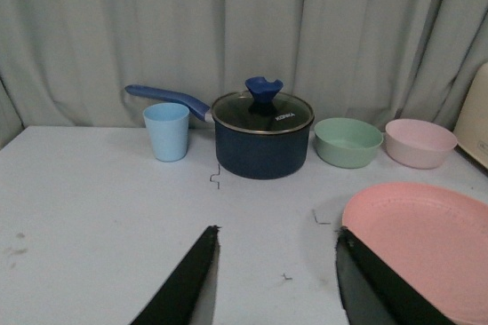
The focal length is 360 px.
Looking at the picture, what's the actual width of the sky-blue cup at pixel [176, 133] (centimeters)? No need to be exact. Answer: About 6 centimeters.
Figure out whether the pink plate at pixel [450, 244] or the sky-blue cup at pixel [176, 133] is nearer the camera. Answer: The pink plate.
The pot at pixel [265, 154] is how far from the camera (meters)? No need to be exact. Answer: About 0.54 meters.
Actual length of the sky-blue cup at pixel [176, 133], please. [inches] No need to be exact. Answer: About 4 inches.
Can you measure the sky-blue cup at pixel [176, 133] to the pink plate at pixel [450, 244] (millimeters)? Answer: About 422 millimeters.
